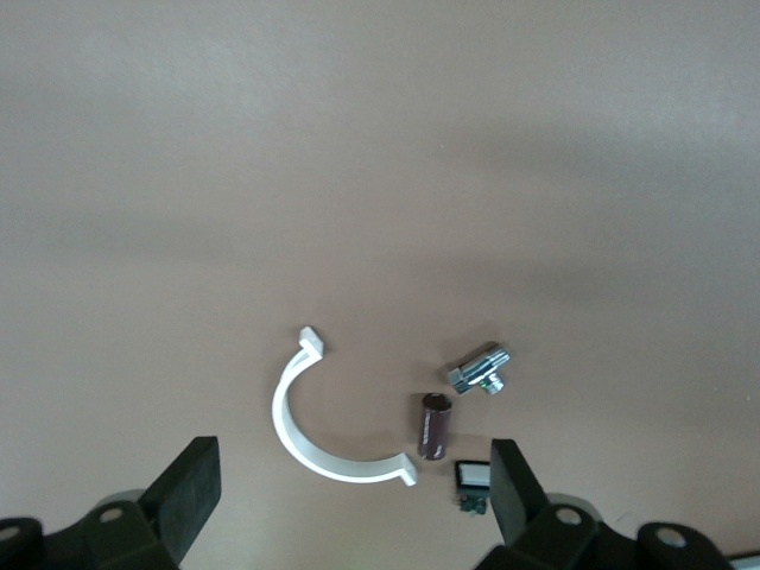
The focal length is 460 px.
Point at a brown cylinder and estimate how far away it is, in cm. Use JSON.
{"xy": [436, 406], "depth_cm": 44.2}
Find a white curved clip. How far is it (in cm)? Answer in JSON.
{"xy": [336, 468], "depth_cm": 48.2}
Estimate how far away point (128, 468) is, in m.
0.515
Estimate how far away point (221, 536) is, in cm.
54.8
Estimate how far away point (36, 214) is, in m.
0.409
